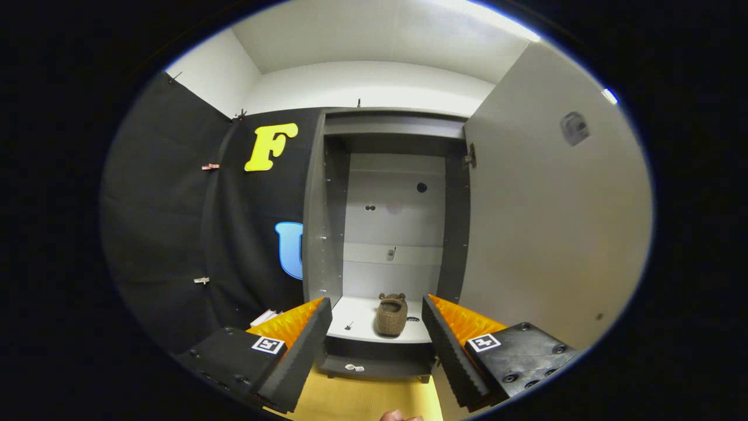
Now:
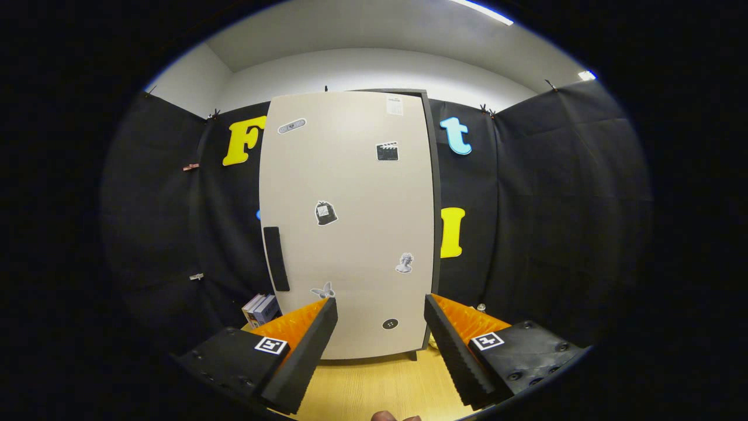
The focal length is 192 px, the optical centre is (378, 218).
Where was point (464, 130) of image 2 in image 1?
hidden
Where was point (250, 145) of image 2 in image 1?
[276, 153]
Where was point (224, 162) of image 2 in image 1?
[246, 167]
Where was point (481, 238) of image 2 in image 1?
hidden
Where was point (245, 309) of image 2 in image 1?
[255, 322]
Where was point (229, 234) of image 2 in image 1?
[242, 241]
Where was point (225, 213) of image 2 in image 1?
[241, 218]
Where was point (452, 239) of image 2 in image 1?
hidden
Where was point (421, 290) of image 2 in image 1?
hidden
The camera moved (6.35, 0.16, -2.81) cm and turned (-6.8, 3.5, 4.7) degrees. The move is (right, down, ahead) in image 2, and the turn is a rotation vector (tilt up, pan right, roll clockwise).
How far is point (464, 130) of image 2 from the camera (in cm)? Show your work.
Same point in image 1: hidden, so can't triangulate
Estimated depth ≈ 90.3 cm
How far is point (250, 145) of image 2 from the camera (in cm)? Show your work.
Same point in image 1: (276, 153)
Lens distortion: too large to triangulate
Estimated depth ≈ 78.9 cm
